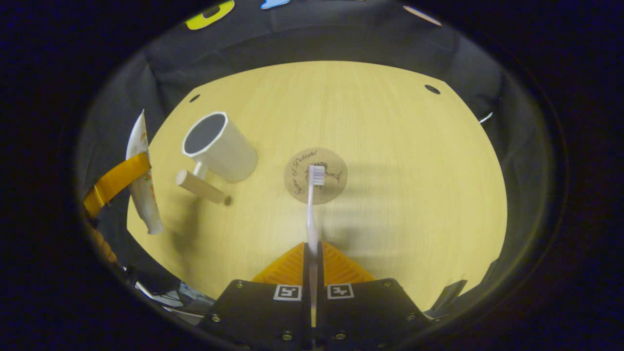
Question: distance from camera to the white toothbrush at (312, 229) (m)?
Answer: 0.136 m

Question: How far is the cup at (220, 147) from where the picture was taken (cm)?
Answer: 13.4 cm

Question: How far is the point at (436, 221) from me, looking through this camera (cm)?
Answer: 15.6 cm

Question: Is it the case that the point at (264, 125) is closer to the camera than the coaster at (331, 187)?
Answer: no

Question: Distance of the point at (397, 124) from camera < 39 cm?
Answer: yes

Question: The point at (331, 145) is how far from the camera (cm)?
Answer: 21.2 cm

